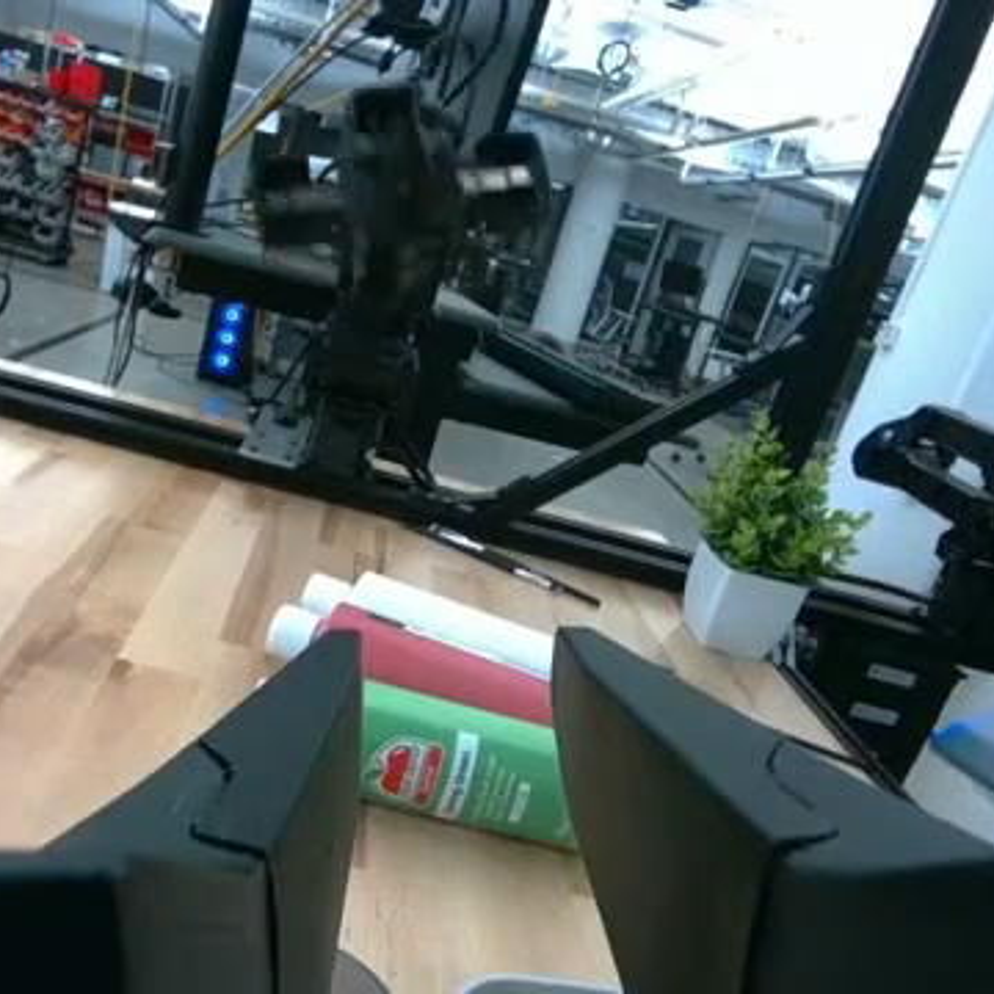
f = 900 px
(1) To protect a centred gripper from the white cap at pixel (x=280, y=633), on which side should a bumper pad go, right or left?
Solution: left
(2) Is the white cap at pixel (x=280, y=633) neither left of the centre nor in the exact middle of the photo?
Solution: no
